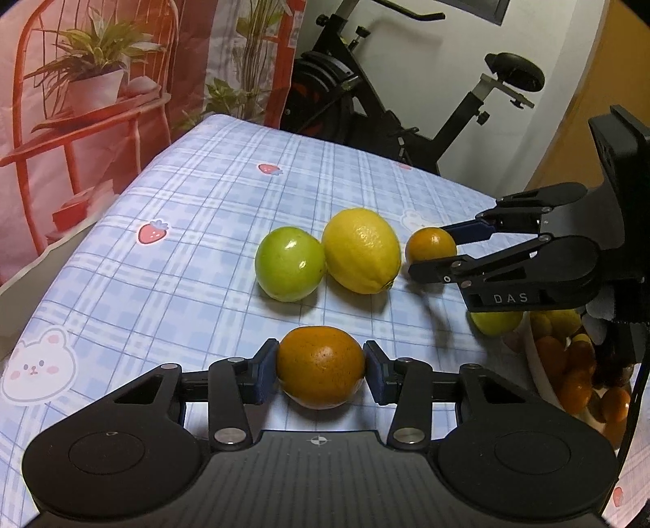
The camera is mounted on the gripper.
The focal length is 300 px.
1. Find the real distance, not the image one, between the plaid counter at (171, 284) and point (291, 41).
93.7 cm
2. Find the real distance, not the image one, between point (183, 347) and point (157, 359).
1.6 cm
3. Find the real distance, not the image one, between point (417, 67) and point (159, 337).
121.8 cm
4. Find the real distance, not the image one, between point (388, 48) and point (388, 144).
45.6 cm
5. Estimate the distance from the camera to the plaid counter at (171, 284).
17.7 cm
6. what depth is point (388, 48) at
92.0 cm
